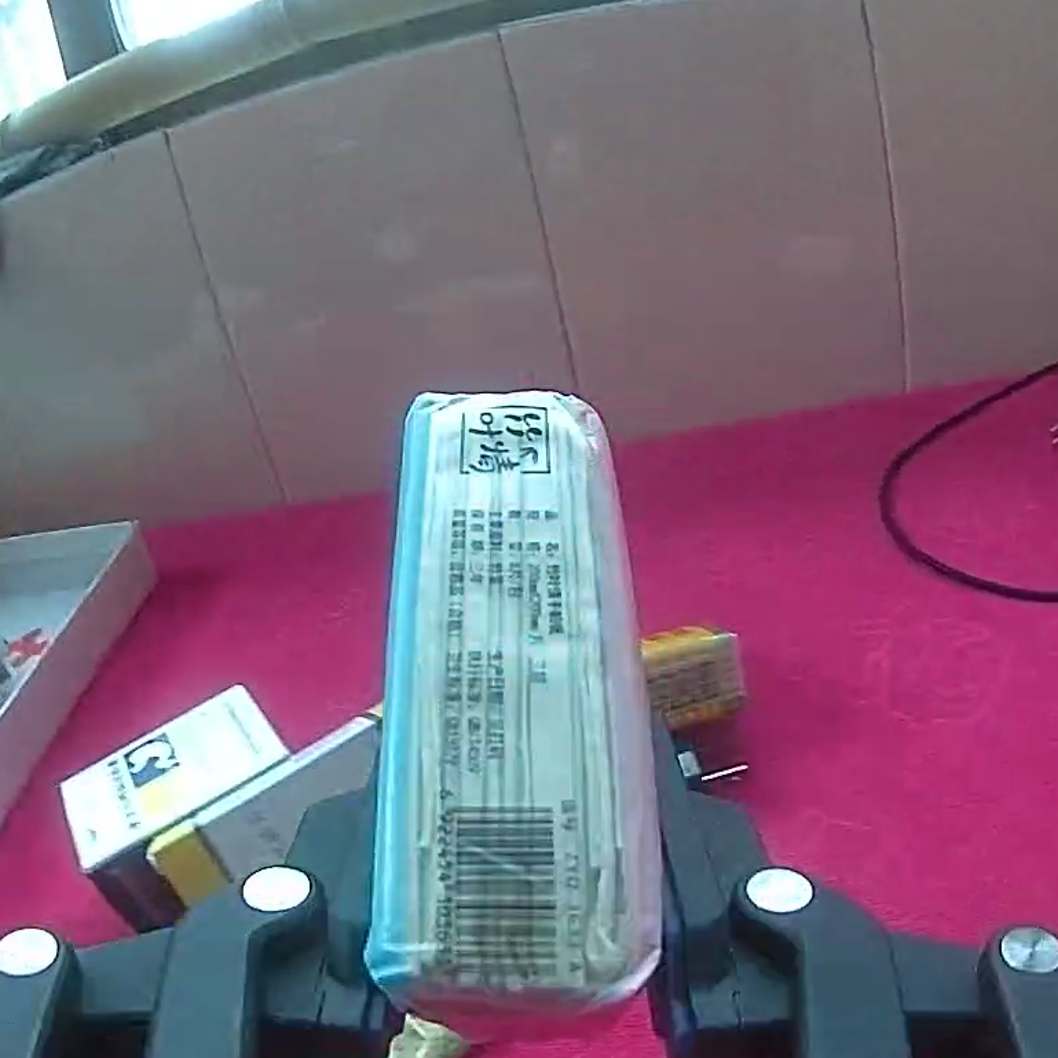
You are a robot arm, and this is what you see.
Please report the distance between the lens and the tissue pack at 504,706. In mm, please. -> 83
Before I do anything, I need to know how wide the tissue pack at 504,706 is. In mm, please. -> 27
